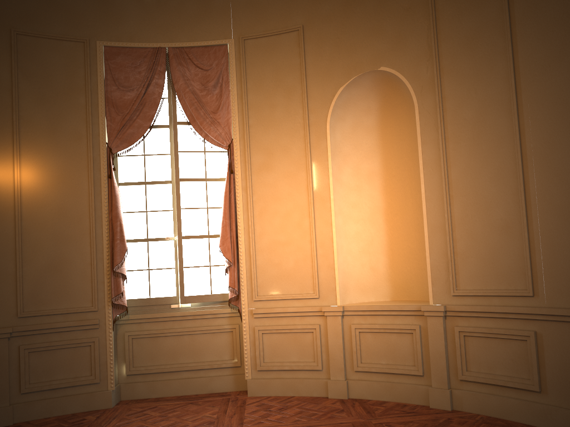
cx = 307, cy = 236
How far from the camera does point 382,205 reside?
5.14 m

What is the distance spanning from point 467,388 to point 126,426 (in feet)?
9.66

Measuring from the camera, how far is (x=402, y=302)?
4.80m

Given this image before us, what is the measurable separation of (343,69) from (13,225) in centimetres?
354

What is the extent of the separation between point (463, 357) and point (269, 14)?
12.9 feet

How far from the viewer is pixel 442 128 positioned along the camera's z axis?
430 cm

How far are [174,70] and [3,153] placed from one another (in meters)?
1.87

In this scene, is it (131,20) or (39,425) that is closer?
(39,425)

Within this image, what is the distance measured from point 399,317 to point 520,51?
2.43m

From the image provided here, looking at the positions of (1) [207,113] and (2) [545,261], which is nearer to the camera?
(2) [545,261]

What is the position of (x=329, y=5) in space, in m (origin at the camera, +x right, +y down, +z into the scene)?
(0.22, -2.34, 5.00)

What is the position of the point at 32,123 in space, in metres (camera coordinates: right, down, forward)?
(-2.71, -1.11, 4.86)

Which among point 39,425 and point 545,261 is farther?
point 39,425

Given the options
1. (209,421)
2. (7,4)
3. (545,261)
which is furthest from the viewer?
(7,4)

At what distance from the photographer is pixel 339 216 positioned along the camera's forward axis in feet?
16.3

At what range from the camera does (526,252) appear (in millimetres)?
3746

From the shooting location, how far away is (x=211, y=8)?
5329 millimetres

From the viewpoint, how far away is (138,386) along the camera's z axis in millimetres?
5201

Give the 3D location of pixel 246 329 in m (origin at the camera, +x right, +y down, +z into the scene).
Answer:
(-0.63, 0.96, 5.10)

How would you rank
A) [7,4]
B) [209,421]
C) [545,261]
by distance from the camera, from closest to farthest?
[545,261]
[209,421]
[7,4]

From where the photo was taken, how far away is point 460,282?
4.19 meters

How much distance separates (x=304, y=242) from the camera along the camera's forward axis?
501 cm

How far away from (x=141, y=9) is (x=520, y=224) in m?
4.40
